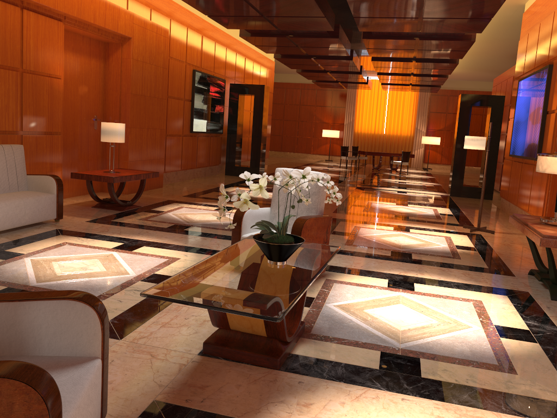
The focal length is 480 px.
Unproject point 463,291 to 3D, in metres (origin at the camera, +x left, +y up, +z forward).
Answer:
(-1.66, -0.92, 4.34)

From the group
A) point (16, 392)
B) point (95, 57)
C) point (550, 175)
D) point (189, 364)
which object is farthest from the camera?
point (95, 57)

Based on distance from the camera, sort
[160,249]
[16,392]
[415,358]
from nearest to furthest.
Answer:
[16,392] < [415,358] < [160,249]

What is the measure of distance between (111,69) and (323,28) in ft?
12.9

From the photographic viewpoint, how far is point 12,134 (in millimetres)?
6186

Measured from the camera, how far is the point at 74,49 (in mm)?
7701

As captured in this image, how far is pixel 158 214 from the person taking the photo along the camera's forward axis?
6971 millimetres

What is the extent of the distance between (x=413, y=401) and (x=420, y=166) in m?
21.5

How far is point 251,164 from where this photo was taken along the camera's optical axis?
13.1 meters

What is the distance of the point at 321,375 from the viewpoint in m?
2.66

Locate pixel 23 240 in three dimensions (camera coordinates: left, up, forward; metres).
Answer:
(2.67, -0.54, 5.05)

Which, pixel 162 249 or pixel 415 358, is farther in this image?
pixel 162 249

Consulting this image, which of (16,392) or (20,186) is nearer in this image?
(16,392)

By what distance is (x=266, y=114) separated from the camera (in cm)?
1318

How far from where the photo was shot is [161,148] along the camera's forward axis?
970cm

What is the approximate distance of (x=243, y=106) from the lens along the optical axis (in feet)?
44.1

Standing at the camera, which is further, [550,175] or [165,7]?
[165,7]

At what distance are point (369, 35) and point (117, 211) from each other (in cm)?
609

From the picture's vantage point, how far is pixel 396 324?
137 inches

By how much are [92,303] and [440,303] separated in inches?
116

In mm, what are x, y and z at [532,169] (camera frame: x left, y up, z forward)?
(-4113, 326, 7796)

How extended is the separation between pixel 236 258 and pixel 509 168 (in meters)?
8.01

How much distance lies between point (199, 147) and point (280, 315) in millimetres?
10045
